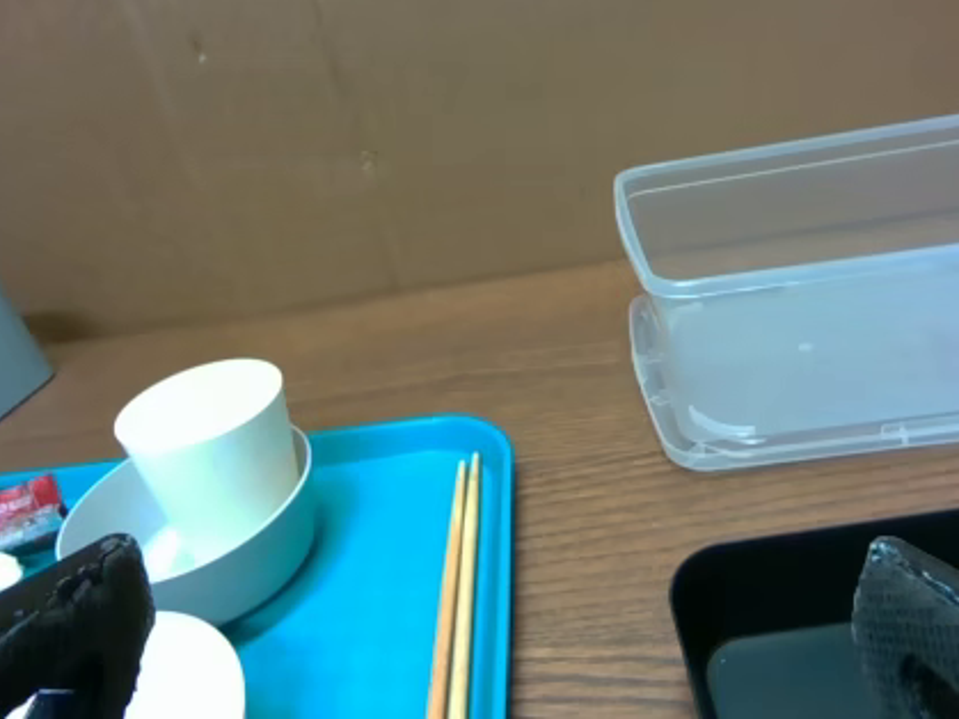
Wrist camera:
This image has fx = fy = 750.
### If you want to line up with the cup, is it a left or a right move? Answer in JSON.
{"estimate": "left"}

### Along the approach vector, what's the offset from the TCP to the cup in millimeters? Answer in JSON.
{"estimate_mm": 214}

